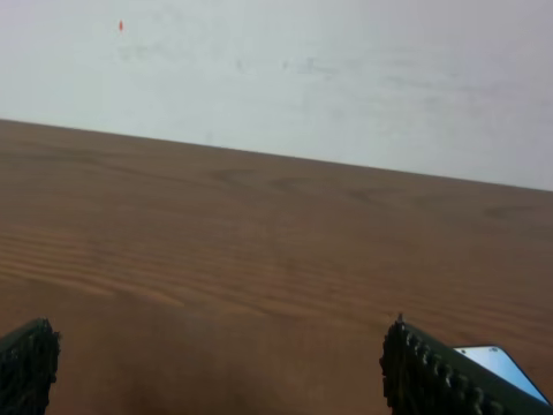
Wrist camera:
Q: The phone, relative to the gripper: left side or right side?
1. right
2. left
A: 1.
Q: How far does the hand need to go straight ahead to be even with the phone?
1. 14.3 cm
2. 23.1 cm
A: 1.
Q: Compute the up-down displacement of the phone from the gripper's pointing axis in the gripper's own frame.
1. 16.5 cm up
2. 16.5 cm down
A: 2.
